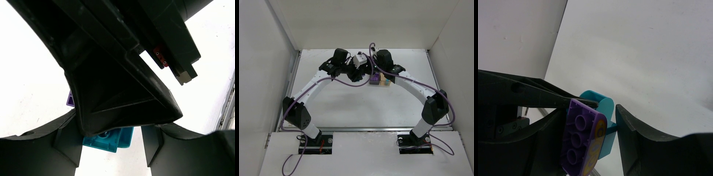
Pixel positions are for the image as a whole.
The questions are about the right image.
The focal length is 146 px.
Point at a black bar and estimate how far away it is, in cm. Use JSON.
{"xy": [533, 92], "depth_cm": 11.7}
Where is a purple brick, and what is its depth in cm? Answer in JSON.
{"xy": [583, 141], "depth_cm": 11.1}
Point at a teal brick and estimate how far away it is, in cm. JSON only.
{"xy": [605, 108], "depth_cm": 16.3}
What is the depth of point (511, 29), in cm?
57.0
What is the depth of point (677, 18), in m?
0.304
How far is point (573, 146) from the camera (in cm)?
11.7
